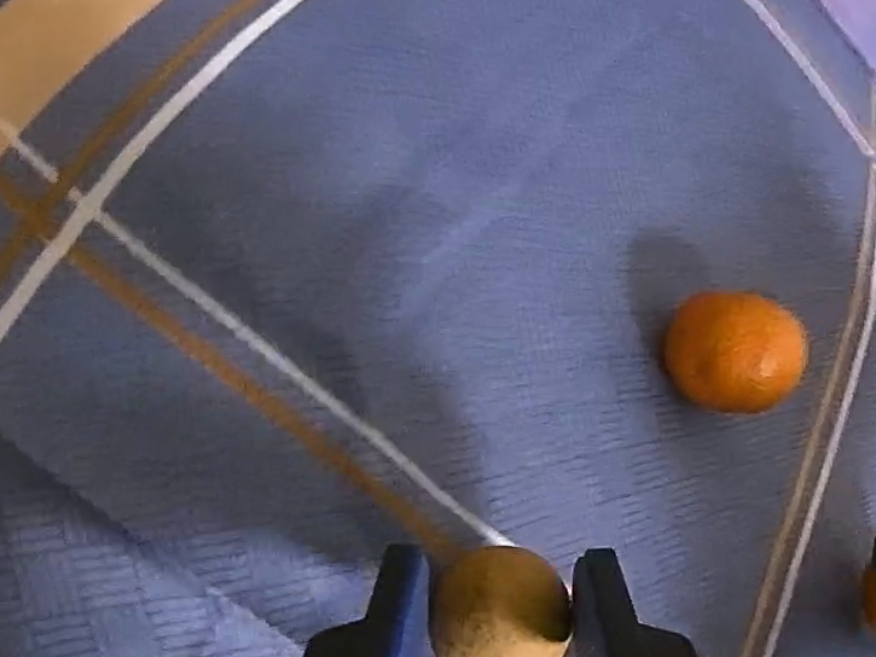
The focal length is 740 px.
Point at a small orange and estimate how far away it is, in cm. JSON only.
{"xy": [736, 353], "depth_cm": 16.3}
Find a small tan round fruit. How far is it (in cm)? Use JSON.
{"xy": [502, 609], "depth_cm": 11.0}
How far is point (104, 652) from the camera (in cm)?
10.4
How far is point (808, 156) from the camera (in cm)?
24.2
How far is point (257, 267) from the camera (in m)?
0.132
